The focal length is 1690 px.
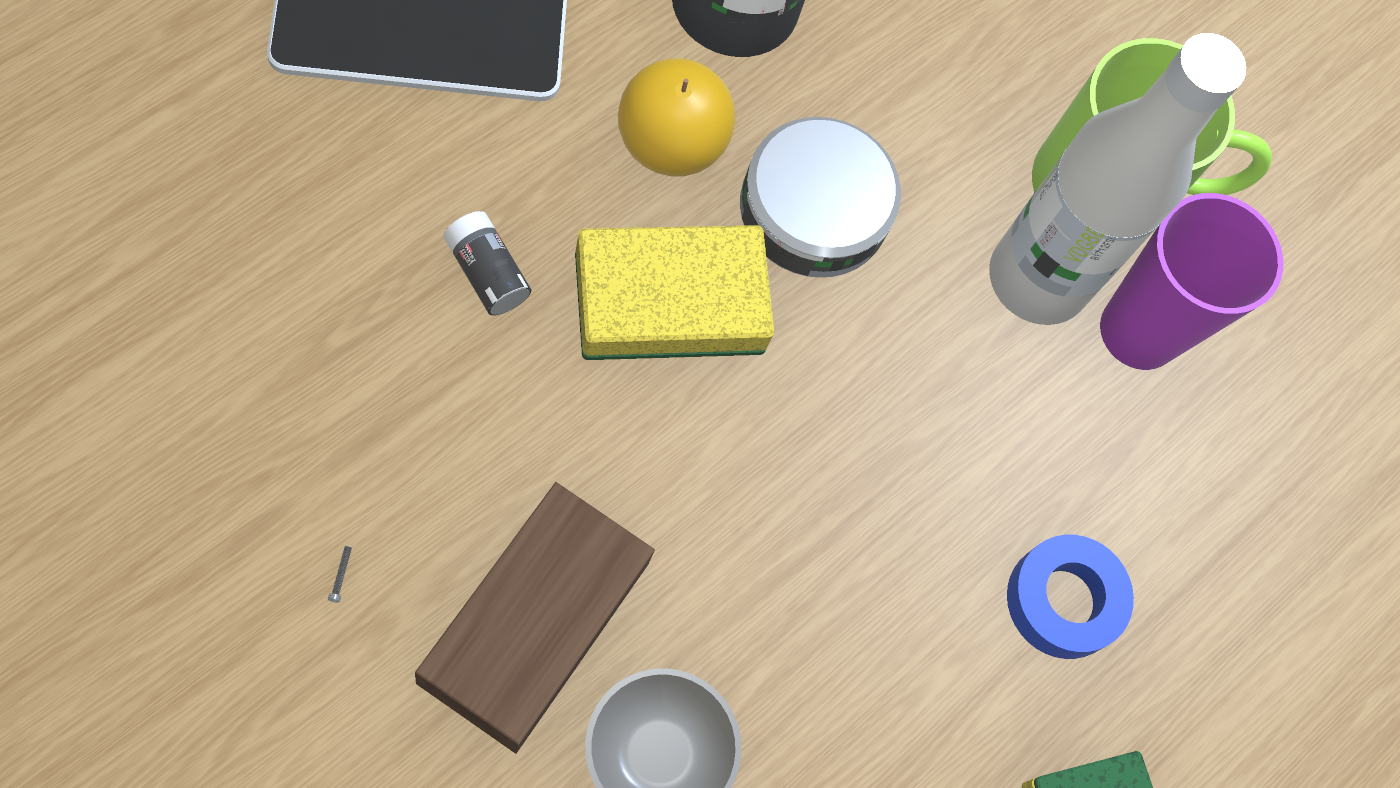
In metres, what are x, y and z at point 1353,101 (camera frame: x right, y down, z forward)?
(0.397, -0.178, 1.024)

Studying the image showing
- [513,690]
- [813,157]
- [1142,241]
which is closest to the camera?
[513,690]

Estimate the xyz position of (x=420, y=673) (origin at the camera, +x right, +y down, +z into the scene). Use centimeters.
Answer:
(-13.2, 13.2, 79.6)

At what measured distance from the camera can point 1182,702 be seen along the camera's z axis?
0.88m

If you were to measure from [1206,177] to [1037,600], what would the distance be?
0.29 meters

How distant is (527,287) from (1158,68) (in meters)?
0.36

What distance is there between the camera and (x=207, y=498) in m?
0.84

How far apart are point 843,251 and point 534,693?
287 mm

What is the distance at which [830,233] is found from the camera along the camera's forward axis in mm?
904

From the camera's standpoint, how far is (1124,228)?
2.710ft

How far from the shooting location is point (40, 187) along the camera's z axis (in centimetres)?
88.7

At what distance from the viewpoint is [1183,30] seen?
40.31 inches

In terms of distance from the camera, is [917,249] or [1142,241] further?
[917,249]

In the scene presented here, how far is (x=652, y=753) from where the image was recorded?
0.83m

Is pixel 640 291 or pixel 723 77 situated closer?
pixel 640 291

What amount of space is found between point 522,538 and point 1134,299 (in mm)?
343

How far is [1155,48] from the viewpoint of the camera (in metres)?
0.91
